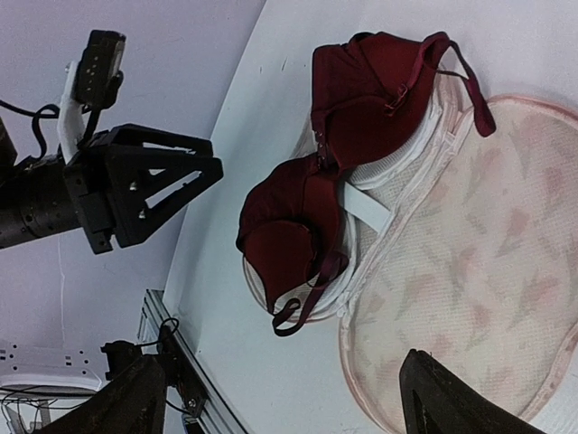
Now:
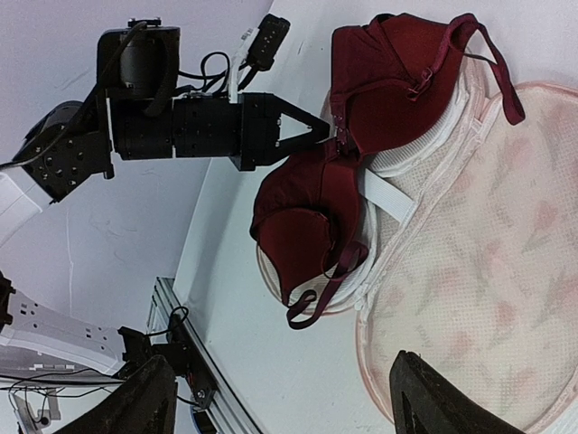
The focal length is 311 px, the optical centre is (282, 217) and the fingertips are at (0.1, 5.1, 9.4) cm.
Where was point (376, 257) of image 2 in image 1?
[355, 266]
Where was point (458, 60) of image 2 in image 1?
[431, 76]
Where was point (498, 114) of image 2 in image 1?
[470, 126]
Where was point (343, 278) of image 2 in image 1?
[325, 287]
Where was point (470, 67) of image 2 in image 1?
[444, 83]
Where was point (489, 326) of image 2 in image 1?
[466, 329]
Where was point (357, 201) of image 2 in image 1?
[337, 212]
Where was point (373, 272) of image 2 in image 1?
[353, 280]
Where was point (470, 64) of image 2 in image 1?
[443, 80]
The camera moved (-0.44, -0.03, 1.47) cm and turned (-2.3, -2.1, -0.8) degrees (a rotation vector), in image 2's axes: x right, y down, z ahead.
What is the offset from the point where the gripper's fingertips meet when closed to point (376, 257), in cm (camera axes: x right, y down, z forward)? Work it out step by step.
Match in image 1: (355, 266)
Lens distortion: small
With the camera's turn undone = (355, 266) rotated by (2.3, 2.1, 0.8) degrees = (366, 255)
Disparity in x = 366 - 376 = -10 px
Pixels from centre = 366 - 282 = 84 px
Depth = (focal length * move right - pixels from centre * move ahead) / disparity = (311 * (-0.44) - 84 * 1.47) / (-10) = (-136.84 - 123.48) / (-10) = -260.32 / (-10) = 26.0 cm
Right of the camera: about 8.1 cm
Down from the camera: about 3.5 cm
From the fingertips = (right, down, depth) - fingertips = (8.1, 3.5, 26.0) - (0.1, 5.1, 9.4) = (8.0, -1.6, 16.6) cm
Between the fingers? no
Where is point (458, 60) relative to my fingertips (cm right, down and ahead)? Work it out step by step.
Match in image 1: (431, 76)
Lens distortion: too large to triangulate
Estimated depth: about 19.3 cm
Right of the camera: about 13.6 cm
Down from the camera: about -12.2 cm
From the fingertips = (right, down, depth) - fingertips = (13.6, -12.2, 19.3) - (0.1, 5.1, 9.4) = (13.5, -17.3, 9.9) cm
Between the fingers? no
